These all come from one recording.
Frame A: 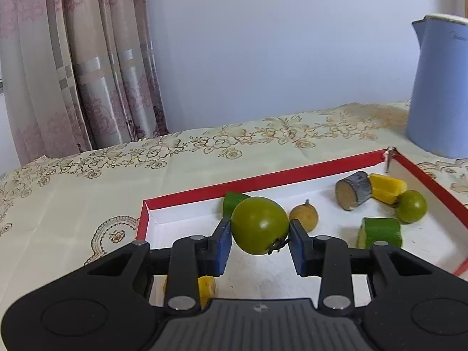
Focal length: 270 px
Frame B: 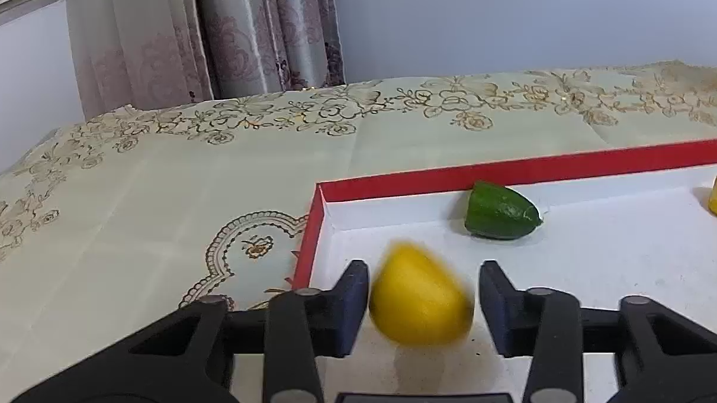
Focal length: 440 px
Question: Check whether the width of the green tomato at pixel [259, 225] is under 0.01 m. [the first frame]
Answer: no

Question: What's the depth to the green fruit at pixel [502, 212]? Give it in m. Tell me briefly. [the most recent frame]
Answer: Maybe 0.24 m.

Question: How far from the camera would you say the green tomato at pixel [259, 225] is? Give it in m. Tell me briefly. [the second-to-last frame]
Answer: 0.14 m.

